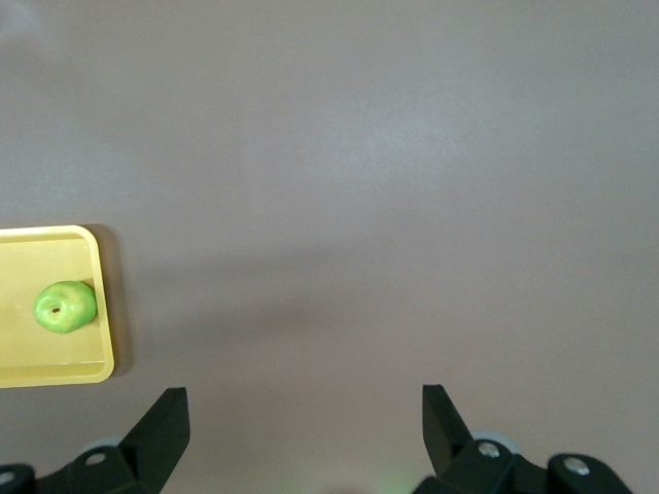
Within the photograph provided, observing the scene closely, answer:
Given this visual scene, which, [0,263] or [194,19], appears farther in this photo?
[0,263]

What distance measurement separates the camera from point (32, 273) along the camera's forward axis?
65.6 cm

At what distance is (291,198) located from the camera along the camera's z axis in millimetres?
634

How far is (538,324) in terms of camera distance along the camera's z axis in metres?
0.658

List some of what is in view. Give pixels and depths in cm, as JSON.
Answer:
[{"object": "tray", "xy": [41, 248], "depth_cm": 64.9}, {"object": "apple", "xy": [67, 307], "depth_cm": 60.1}]

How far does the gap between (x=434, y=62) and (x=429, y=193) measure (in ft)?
0.650

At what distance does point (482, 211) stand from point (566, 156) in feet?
0.502

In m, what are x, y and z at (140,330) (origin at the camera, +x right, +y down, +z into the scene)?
(-0.325, 0.140, 0.673)

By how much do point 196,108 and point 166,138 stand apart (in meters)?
0.067

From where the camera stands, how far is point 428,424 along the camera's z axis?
0.142 meters

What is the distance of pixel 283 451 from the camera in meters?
0.702

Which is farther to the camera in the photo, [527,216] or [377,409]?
[377,409]

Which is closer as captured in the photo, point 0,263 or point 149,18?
point 149,18

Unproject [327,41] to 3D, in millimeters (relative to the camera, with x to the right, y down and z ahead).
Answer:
(-6, -312, 597)

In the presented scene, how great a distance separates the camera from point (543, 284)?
25.48 inches

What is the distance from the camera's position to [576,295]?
0.649 m

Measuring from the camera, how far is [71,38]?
1.982 ft

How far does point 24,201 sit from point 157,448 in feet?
2.296
